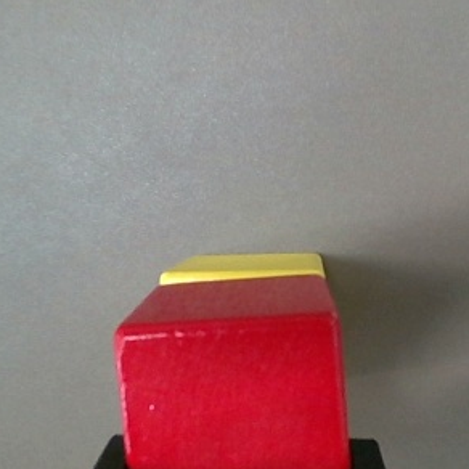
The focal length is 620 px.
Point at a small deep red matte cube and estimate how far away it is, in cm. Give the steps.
Location: (230, 365)
Opposite edges: (124, 413), (345, 396)
Size in pixels = √((345 − 124)² + (413 − 396)²) = 222 px
True size ≈ 4.8 cm
Distance = focal length × true size ÷ size in pixels = 620 × 4.8 ÷ 222 = 13.4 cm
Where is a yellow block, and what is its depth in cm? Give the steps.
Location: (283, 264)
Opposite edges: (164, 271), (322, 263)
Size in pixels = √((322 − 164)² + (271 − 263)²) = 158 px
True size ≈ 5.3 cm
Distance = focal length × true size ÷ size in pixels = 620 × 5.3 ÷ 158 = 20.8 cm
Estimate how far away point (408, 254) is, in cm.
23.1
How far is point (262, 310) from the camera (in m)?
0.138
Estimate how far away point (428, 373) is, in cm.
23.5
